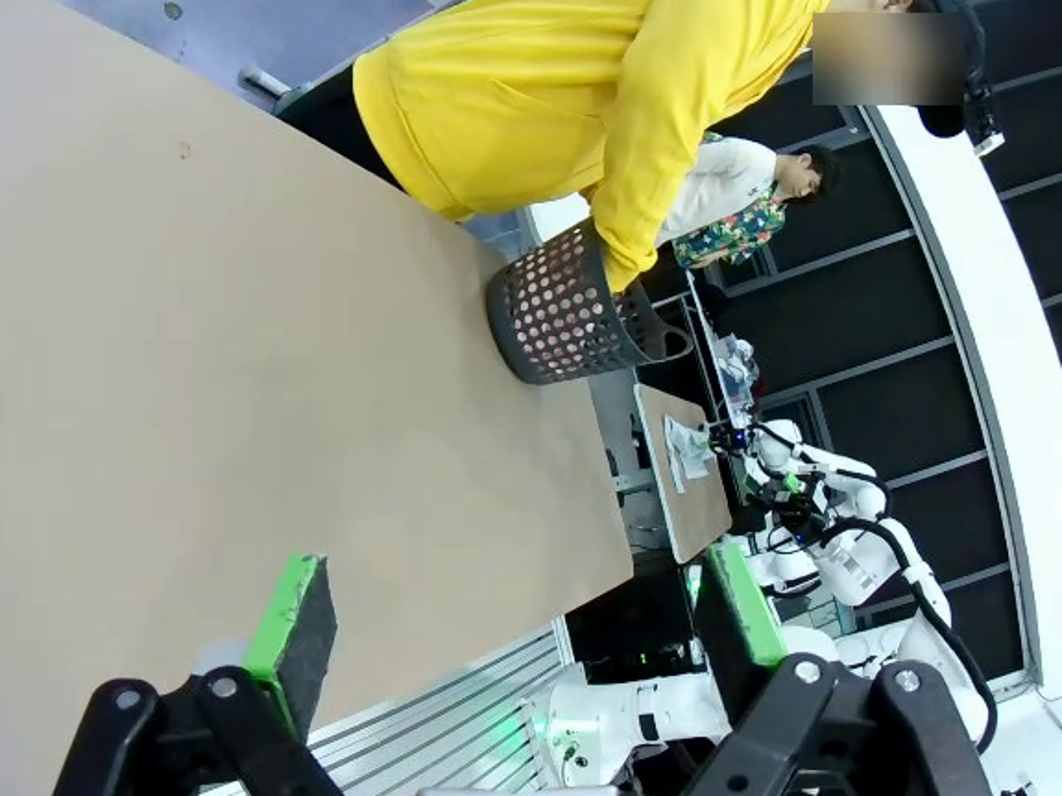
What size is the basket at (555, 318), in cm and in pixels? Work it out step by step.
Real size ≈ 20.7 cm
Edge pixels: (538, 249), (610, 370)
Apparent size = √((610 − 538)² + (370 − 249)²) = 141 px
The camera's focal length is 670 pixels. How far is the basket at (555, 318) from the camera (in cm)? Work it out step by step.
Distance = focal length × real size ÷ apparent size = 670 × 20.7 ÷ 141 = 98.4 cm
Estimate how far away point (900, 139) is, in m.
3.896
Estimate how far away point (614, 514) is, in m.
1.214
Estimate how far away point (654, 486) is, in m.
2.115
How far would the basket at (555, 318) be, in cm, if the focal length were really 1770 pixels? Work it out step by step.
Distance = focal length × real size ÷ apparent size = 1770 × 20.7 ÷ 141 = 259.9 cm
